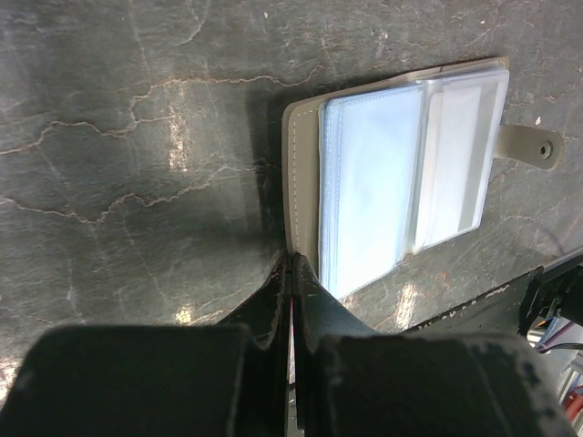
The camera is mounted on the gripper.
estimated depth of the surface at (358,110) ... 5.5 in
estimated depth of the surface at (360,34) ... 5.6 in
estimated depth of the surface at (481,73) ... 7.1 in
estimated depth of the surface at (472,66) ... 7.3 in
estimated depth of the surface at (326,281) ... 6.6 in
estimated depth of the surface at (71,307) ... 4.6 in
